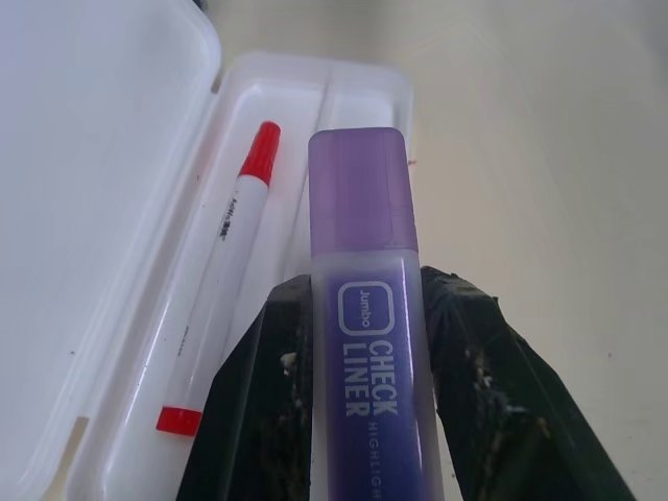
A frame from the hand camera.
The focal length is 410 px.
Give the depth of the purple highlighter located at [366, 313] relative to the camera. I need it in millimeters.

84 millimeters.

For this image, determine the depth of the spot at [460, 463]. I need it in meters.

0.071 meters.

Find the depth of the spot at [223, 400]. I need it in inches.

2.5 inches.

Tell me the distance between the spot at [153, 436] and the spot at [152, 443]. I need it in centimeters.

0.2 centimeters.

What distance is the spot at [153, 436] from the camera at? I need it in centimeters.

14.6 centimeters.

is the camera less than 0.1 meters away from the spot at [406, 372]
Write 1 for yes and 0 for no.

1

